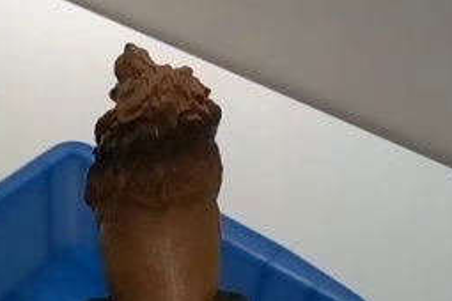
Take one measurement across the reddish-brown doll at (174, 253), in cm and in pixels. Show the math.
Physical span ≈ 2.8 cm
Endpoints: (102, 252), (219, 254)
Apparent span = √((219 - 102)² + (254 - 252)²) = 117 px
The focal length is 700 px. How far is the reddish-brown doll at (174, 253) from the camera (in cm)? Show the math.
Distance from the camera = focal length · physical span / apparent span = 700 · 2.8 / 117 = 16.8 cm
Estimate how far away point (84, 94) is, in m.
0.521
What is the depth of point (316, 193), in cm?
45.4
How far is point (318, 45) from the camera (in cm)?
51.2
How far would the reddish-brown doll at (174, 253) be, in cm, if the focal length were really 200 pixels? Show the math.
Distance from the camera = focal length · physical span / apparent span = 200 · 2.8 / 117 = 4.8 cm
